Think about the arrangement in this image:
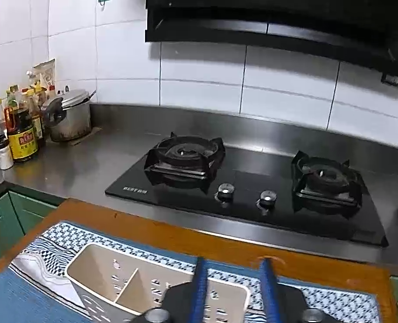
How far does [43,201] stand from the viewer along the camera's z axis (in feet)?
2.386

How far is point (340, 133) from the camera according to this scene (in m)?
0.863

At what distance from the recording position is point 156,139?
3.431 feet

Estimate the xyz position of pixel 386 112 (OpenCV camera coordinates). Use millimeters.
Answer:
(663, -204, 787)

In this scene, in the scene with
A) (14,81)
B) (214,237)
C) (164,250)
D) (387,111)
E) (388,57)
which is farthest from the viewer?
(14,81)

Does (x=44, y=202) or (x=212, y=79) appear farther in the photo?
(x=212, y=79)

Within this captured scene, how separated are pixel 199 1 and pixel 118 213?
2.279 ft

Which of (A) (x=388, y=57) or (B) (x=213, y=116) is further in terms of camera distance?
(B) (x=213, y=116)

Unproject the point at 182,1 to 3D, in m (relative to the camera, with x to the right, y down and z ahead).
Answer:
(-0.070, -0.543, 0.793)

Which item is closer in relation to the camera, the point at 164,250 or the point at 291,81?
the point at 164,250

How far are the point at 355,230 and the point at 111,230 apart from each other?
1.867 feet

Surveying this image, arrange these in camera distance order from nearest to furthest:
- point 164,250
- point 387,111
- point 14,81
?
point 164,250 → point 387,111 → point 14,81

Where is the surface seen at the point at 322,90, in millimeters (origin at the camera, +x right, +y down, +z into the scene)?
(418, -262, 850)

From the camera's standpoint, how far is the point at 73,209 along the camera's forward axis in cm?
60.8

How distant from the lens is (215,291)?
0.821 ft

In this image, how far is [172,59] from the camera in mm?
981

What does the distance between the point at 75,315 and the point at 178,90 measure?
0.863m

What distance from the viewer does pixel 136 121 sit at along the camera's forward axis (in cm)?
110.4

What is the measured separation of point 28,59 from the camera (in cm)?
102.6

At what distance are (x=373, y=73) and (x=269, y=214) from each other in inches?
24.87

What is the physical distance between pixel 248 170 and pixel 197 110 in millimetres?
329

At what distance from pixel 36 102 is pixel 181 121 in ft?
2.037

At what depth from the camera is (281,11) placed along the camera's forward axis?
71.6cm
